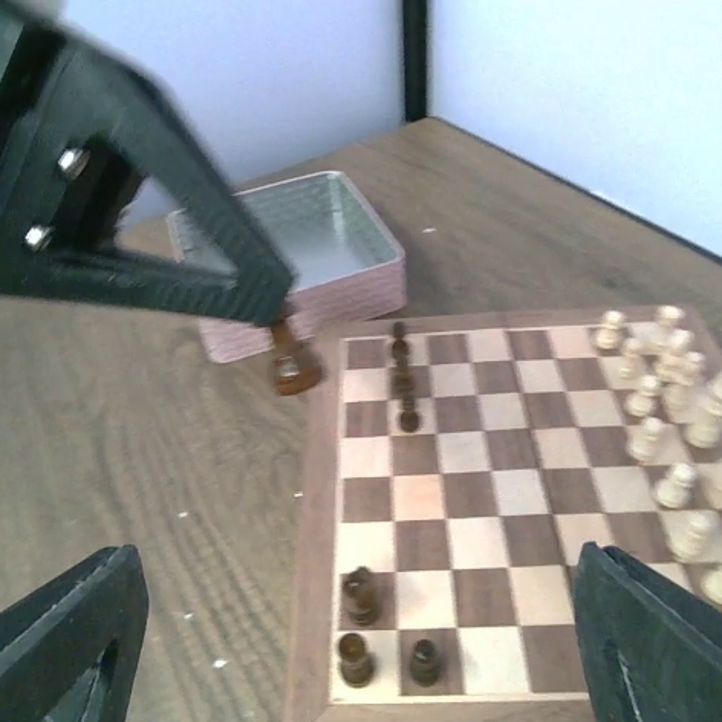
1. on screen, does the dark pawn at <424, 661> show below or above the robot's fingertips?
below
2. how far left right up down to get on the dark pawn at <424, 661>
right: 30 mm / down: 158 mm
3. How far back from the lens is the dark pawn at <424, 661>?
263 mm
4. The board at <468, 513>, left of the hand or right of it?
right
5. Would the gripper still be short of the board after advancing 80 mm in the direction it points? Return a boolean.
true
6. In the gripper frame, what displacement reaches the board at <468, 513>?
right: 64 mm / down: 147 mm / forward: 201 mm
